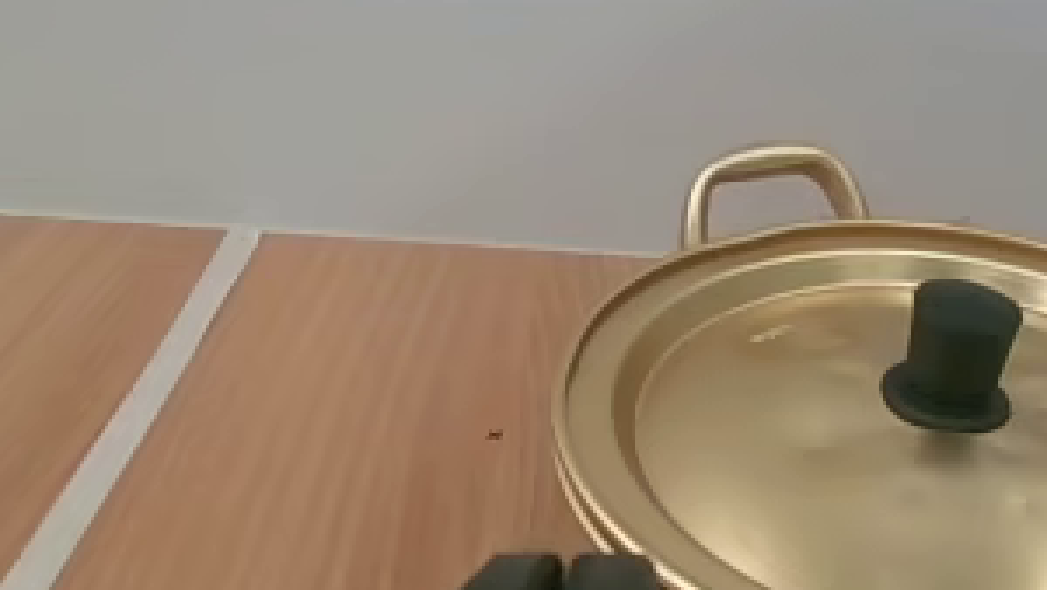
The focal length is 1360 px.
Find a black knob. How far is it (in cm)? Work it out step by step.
Position in the image: (964, 322)
Endpoints: (942, 427), (959, 281)
Size in pixels = sqrt((959 - 942)^2 + (427 - 281)^2) = 147 px
Real size ≈ 3.0 cm
Depth = focal length * real size / size in pixels = 1360 * 3.0 / 147 = 27.8 cm
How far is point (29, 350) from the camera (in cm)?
41.5
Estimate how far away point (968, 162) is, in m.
0.484
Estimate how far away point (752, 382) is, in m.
0.301
